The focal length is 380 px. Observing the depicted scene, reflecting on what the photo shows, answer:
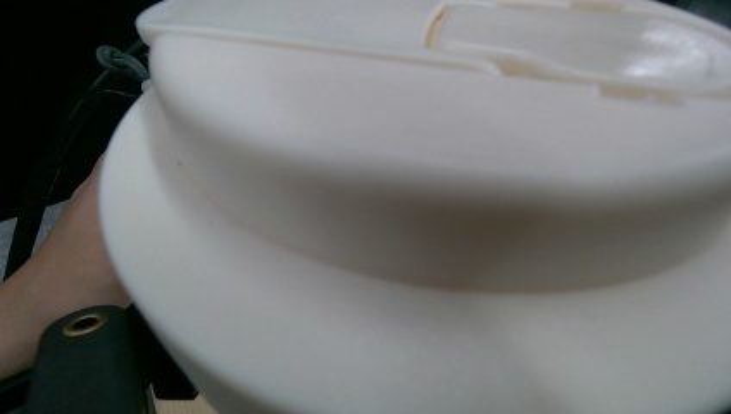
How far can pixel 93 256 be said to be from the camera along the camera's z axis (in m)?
0.16

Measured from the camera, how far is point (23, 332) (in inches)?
6.03

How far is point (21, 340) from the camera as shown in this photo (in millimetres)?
153

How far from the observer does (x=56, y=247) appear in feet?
0.55

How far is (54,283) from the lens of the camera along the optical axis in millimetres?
158

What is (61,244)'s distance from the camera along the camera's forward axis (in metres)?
0.17

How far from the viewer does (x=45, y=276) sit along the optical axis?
0.16 meters
